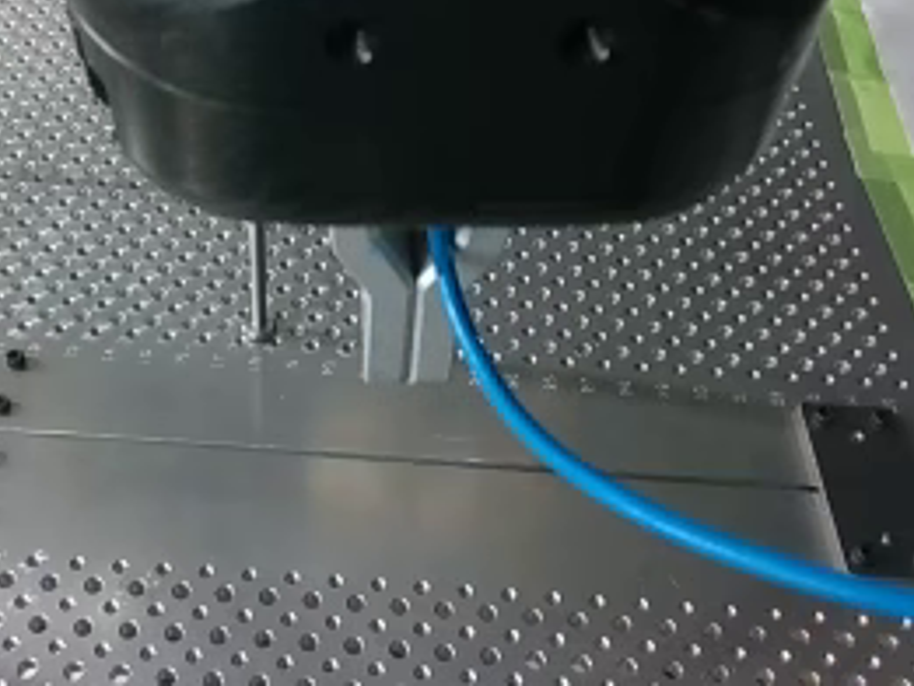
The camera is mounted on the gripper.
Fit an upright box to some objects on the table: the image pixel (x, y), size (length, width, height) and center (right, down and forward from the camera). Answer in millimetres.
- metal post: [260, 330]; [16, 13, 71]; [-105, -28, 556] mm

